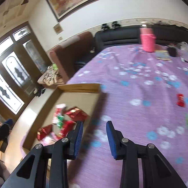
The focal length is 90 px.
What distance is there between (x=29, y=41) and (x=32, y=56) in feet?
2.100

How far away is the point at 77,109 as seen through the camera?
24.4cm

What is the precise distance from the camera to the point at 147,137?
15.2 centimetres

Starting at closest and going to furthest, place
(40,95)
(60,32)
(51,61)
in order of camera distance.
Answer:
1. (60,32)
2. (40,95)
3. (51,61)

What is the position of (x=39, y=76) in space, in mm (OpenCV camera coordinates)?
(-1935, -642, 2729)

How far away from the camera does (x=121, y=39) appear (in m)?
1.200

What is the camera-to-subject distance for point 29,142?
22.3 centimetres

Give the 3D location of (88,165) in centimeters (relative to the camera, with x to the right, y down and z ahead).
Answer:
(-1.2, 15.8, 15.0)

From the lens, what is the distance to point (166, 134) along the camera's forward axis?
0.133m

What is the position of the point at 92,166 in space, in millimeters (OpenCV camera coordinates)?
(-2, 157, 146)

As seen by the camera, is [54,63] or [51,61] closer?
[54,63]

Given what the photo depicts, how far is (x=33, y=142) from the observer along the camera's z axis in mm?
235

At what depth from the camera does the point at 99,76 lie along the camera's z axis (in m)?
0.372

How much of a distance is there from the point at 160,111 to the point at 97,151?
184mm

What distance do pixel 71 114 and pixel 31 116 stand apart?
90.13 inches

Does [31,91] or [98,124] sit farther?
[31,91]

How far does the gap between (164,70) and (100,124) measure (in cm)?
31.0

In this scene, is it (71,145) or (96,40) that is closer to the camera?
(71,145)

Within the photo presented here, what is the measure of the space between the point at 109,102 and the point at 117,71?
0.529 feet

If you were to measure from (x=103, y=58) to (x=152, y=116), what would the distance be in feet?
1.415

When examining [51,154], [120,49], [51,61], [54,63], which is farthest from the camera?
[51,61]

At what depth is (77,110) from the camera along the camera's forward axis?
239mm

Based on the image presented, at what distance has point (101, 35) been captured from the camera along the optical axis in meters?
1.340
